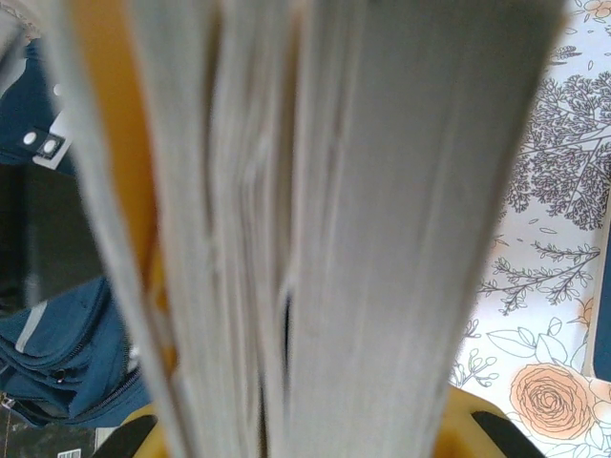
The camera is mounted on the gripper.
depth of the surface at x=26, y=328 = 25.3 centimeters
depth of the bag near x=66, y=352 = 24.0 centimeters
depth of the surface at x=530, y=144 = 24.4 centimeters
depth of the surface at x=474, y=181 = 4.8 centimeters
